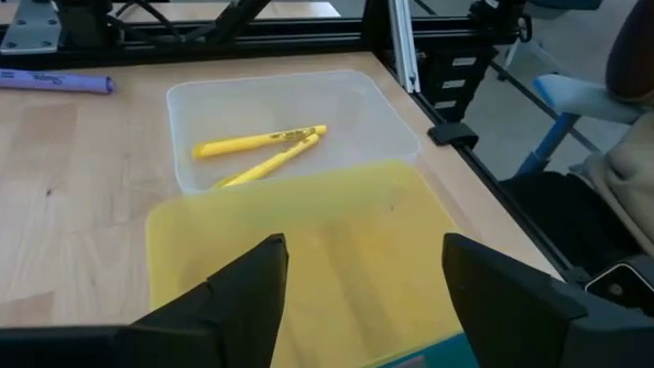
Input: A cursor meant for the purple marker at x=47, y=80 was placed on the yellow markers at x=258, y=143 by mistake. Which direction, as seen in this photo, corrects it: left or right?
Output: Left.
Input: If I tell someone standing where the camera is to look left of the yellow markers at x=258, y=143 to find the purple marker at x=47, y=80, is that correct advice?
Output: Yes.
